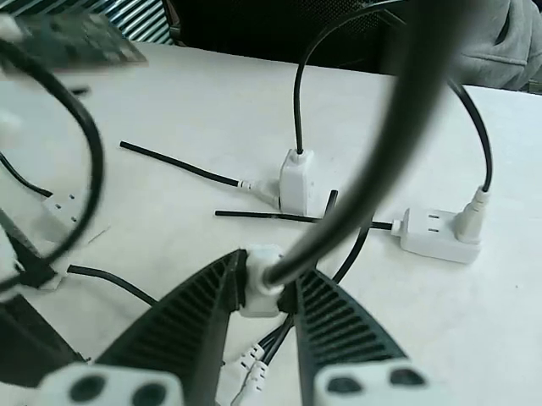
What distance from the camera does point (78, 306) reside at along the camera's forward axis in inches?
10.31

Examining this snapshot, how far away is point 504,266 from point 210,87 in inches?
12.48

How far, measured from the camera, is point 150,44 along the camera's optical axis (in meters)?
0.491

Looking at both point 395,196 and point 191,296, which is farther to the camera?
point 395,196

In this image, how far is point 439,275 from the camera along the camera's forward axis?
0.837 feet

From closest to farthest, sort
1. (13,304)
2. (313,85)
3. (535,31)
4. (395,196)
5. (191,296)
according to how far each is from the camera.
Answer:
(191,296) → (13,304) → (395,196) → (313,85) → (535,31)

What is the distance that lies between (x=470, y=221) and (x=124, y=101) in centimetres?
34.8

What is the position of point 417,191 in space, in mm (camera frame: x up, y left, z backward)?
(5, -119, -302)

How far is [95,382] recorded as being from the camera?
2.82 inches

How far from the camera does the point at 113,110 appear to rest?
406 millimetres

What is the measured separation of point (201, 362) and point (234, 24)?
510 millimetres

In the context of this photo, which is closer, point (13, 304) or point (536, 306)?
point (13, 304)

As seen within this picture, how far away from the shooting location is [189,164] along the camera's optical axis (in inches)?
13.32

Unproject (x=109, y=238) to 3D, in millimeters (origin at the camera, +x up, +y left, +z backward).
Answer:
(-31, 120, -297)

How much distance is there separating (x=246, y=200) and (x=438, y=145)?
0.570ft

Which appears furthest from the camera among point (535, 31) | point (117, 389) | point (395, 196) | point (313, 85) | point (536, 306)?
point (535, 31)

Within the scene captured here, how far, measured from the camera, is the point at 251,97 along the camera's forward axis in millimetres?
398

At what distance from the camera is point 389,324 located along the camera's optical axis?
9.30 inches

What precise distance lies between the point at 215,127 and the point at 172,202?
9.7 cm

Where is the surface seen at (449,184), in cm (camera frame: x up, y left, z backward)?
(1.1, -14.4, -30.4)

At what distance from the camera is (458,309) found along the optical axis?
0.784 feet

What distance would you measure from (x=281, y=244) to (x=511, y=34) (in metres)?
0.419

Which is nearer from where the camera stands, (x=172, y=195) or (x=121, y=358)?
(x=121, y=358)
